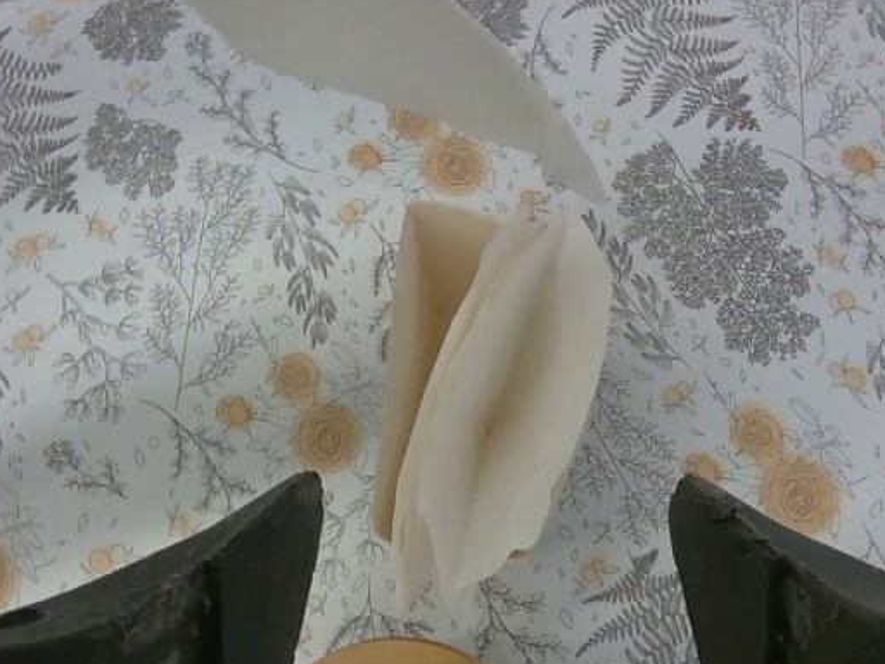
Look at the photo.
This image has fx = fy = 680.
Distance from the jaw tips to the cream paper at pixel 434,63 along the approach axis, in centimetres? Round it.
4 cm
